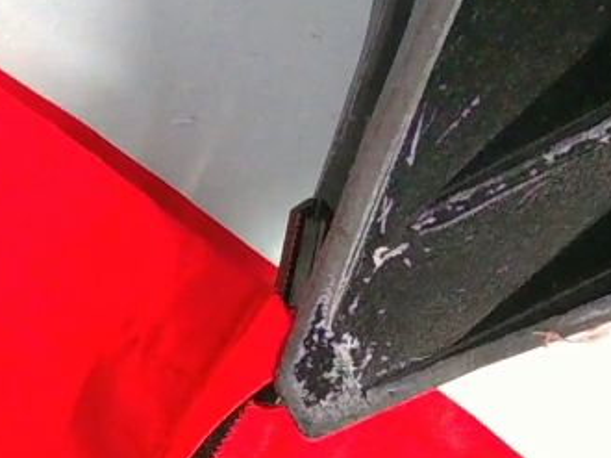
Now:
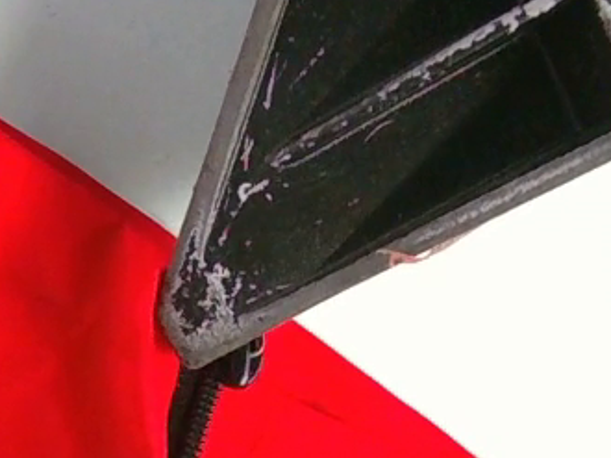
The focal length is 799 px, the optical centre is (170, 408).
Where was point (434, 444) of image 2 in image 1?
[476, 443]
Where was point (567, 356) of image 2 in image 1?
out of view
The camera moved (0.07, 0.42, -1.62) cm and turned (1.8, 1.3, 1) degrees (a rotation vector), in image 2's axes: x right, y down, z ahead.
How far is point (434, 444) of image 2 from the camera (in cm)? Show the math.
Match in image 1: (476, 443)
Lens distortion: small
Without the rotation = (476, 443) rotated by (-1.8, -1.3, -1) degrees = (457, 463)
Disparity in x = 457 − 434 = 23 px
Pixels from centre = 457 − 170 = 287 px
Depth = (focal length × move right − pixels from centre × move ahead) ÷ disparity = (799 × 0.07 − 287 × (-1.62)) ÷ 23 = (55.93 − (-464.94)) ÷ 23 = 520.87 ÷ 23 = 22.6 cm
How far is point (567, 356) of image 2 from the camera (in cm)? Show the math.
Match in image 1: out of view, so can't triangulate
Depth ≈ 23.3 cm
